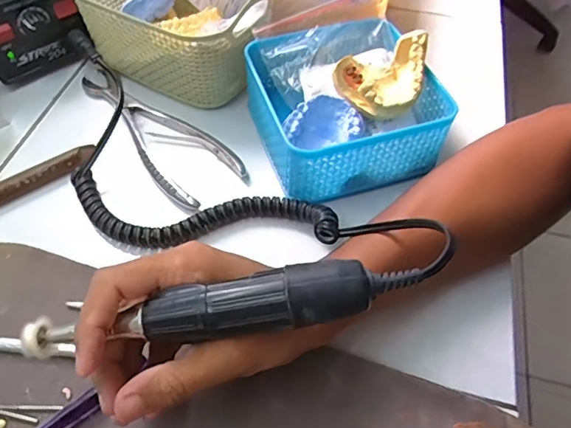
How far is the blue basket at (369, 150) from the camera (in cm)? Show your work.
Opposite edges: (247, 107), (457, 107)
Actual size across the view ≈ 16.7 cm
Size in the image = 457 - 247 = 210 px
Focal length ≈ 490 px
Distance = focal length · actual size / size in the image = 490 · 16.7 / 210 = 39.0 cm
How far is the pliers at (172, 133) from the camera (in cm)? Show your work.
Opposite edges: (82, 84), (201, 204)
Actual size across the view ≈ 14.7 cm
Size in the image = √((201 - 82)² + (204 - 84)²) = 169 px
Distance = focal length · actual size / size in the image = 490 · 14.7 / 169 = 42.6 cm
